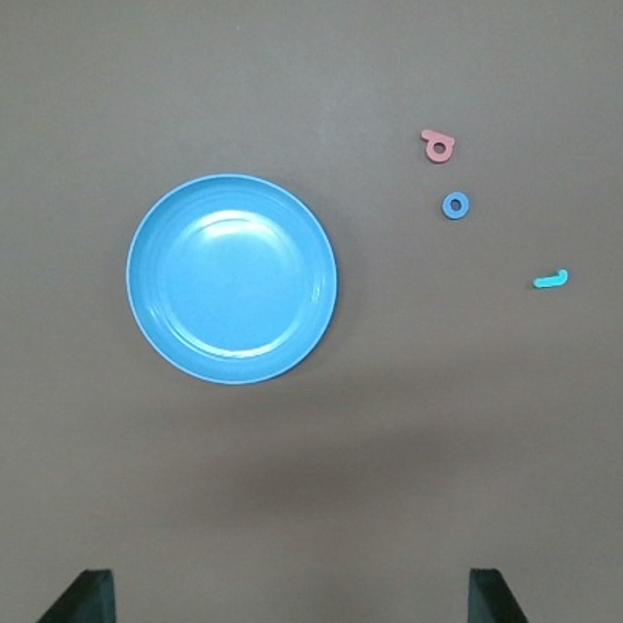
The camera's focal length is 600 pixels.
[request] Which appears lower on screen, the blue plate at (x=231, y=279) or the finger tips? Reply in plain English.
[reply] In the shot, the finger tips appear lower than the blue plate at (x=231, y=279).
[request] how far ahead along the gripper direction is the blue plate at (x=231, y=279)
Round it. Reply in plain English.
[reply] 43 centimeters ahead.
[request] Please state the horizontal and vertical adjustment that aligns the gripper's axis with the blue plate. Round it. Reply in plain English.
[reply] Shift 9 centimeters to the left and 10 centimeters up.
